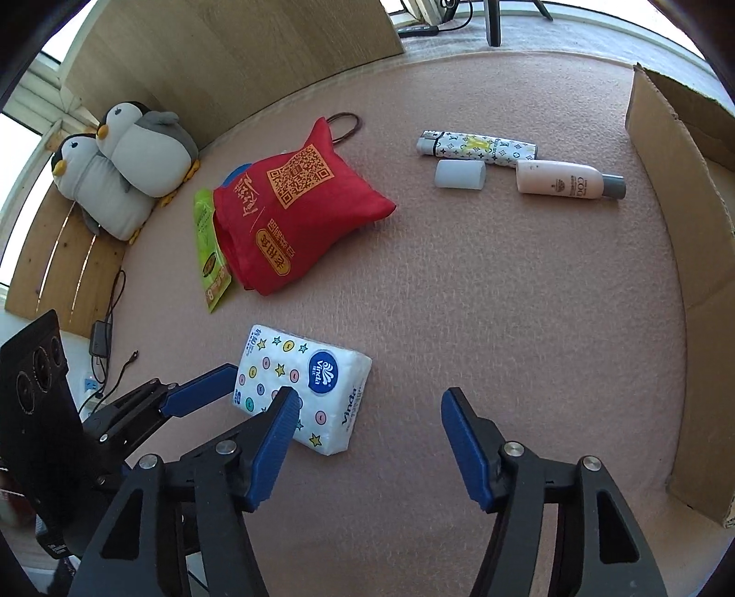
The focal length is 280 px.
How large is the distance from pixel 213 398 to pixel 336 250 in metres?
0.128

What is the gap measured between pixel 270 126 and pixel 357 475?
0.390 m

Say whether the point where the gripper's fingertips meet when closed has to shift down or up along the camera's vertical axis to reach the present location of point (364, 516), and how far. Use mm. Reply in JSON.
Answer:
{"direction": "down", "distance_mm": 77}

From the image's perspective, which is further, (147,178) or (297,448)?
(147,178)

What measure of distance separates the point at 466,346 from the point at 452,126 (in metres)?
0.166

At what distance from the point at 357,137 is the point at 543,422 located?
0.819 ft

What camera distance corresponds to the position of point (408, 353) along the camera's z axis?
14.9 cm

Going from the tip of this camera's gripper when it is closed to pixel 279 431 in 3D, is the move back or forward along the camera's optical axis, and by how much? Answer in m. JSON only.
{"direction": "back", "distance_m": 0.038}

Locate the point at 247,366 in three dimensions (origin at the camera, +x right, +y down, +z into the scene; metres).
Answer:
(-0.072, 0.028, 0.157)

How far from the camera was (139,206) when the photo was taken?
1.234ft

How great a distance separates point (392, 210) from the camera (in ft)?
0.524

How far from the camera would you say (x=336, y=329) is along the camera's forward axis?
171 millimetres

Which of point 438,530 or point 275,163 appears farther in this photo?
point 275,163

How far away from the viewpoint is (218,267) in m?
0.222

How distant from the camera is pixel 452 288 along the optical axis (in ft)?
0.485

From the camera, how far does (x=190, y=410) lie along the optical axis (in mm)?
149

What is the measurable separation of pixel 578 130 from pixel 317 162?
0.194m

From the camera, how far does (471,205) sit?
0.154 m

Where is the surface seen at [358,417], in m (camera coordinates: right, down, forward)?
(-0.006, 0.055, 0.151)

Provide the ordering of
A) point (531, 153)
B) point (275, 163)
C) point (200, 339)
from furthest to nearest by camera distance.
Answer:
point (200, 339), point (275, 163), point (531, 153)

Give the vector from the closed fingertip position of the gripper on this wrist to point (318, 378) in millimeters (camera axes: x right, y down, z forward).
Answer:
(-26, -7, 7)

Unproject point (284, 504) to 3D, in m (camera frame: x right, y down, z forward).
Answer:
(-0.057, 0.124, 0.155)

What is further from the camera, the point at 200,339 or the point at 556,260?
the point at 200,339

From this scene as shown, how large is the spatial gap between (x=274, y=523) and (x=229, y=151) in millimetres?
442

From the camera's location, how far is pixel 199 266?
0.261 m

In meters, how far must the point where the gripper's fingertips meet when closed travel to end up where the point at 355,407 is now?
0.020

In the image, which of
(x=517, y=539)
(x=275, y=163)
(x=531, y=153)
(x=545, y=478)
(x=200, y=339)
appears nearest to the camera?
(x=517, y=539)
